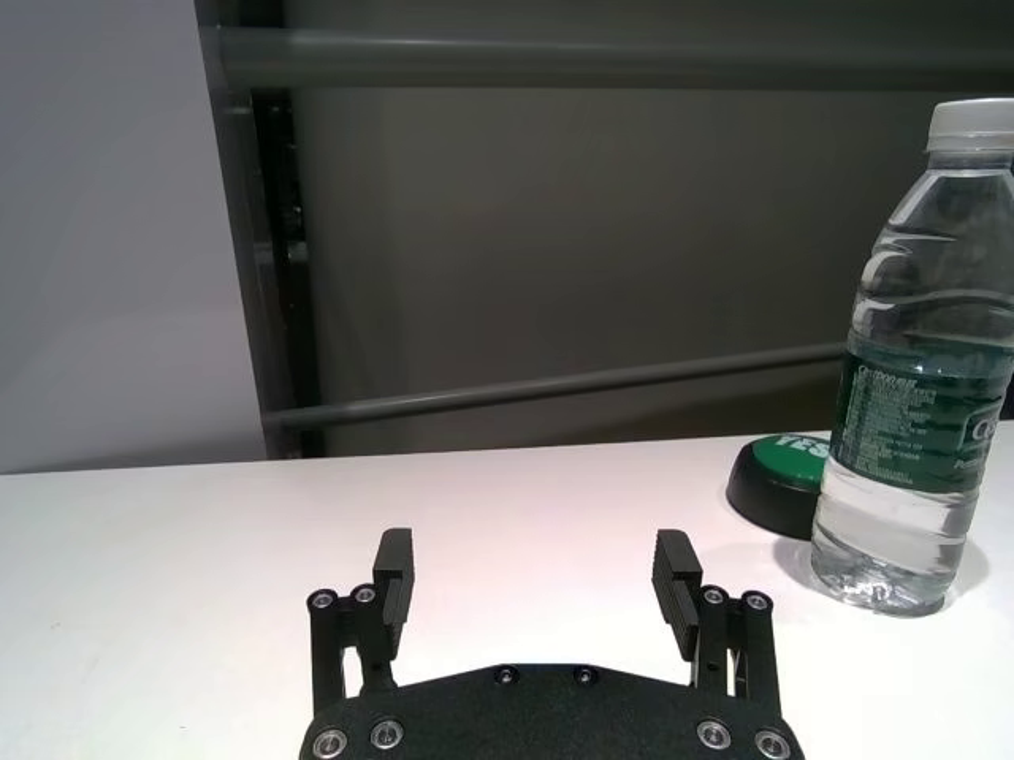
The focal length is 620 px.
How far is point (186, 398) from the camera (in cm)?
45.4
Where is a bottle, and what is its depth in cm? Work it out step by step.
Location: (930, 336)
Edges: (882, 612), (977, 100)
Apparent size = √((977 - 882)² + (612 - 100)²) = 521 px
Actual size ≈ 22.3 cm
Depth = focal length · actual size / apparent size = 620 · 22.3 / 521 = 26.5 cm
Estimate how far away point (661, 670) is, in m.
0.260
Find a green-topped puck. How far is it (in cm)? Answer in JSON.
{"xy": [772, 490], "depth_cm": 35.4}
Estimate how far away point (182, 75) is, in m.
0.392
